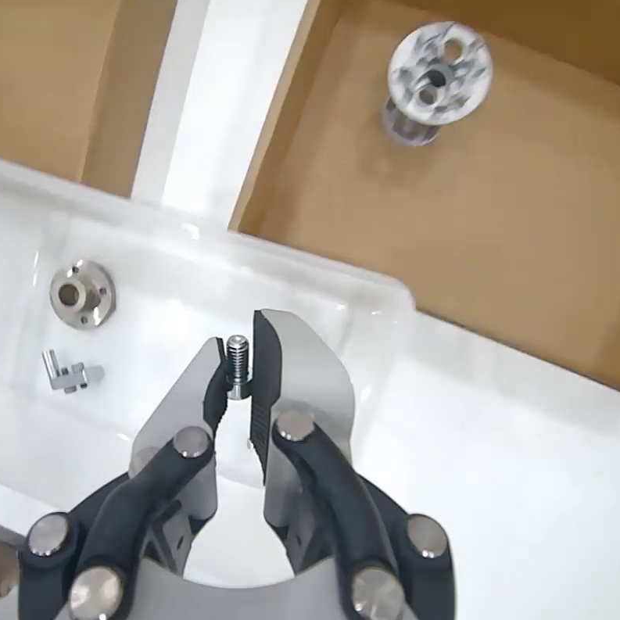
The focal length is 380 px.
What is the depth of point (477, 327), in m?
0.280
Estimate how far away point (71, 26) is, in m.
0.302
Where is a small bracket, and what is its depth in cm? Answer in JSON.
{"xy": [70, 375], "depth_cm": 31.6}
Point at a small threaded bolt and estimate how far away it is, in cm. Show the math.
Position in the image: (238, 360)
Opposite edges: (237, 335), (237, 399)
Size in the image = 399 - 335 = 64 px
Actual size ~ 2.0 cm
Distance from the camera = focal length * actual size / size in the image = 380 * 2.0 / 64 = 11.9 cm
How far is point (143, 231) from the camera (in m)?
0.309
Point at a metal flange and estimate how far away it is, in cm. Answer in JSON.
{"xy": [82, 294], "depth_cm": 29.3}
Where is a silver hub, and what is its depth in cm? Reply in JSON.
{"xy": [439, 77], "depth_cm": 21.7}
